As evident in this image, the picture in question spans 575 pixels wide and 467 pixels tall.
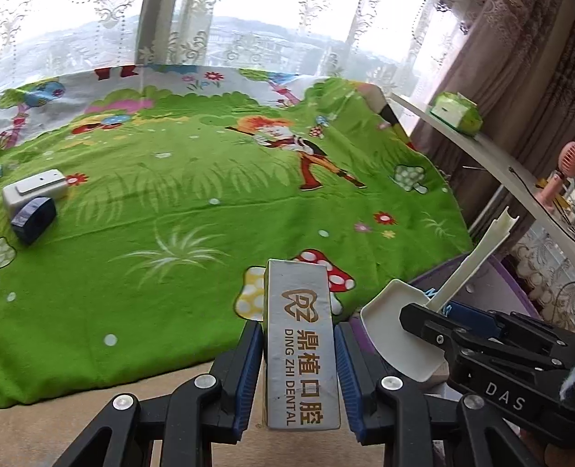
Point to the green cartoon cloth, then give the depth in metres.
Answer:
(164, 223), 0.255 metres

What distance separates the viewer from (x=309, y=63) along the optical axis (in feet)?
2.207

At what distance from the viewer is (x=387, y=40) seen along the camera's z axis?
66.0 cm

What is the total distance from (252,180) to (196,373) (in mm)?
242

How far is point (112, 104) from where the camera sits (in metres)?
0.444

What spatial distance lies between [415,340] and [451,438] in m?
0.113

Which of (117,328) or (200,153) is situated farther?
(200,153)

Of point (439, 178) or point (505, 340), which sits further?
point (439, 178)

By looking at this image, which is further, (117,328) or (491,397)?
(117,328)

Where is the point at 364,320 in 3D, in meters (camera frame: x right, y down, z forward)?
(0.052, 0.058, 0.178)

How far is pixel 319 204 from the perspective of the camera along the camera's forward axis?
0.339 meters

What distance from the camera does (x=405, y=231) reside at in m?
0.346

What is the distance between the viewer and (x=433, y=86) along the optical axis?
2.694 ft

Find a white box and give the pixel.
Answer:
[35,188]

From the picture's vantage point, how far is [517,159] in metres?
1.057

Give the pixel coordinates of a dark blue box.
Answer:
[33, 219]

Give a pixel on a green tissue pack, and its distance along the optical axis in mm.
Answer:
[456,111], 554 mm

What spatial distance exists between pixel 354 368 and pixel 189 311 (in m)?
0.148

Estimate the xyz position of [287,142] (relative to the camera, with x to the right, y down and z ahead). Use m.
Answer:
(0.000, -0.151, 0.451)

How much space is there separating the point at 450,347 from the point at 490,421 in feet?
0.256

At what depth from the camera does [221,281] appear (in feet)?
0.734
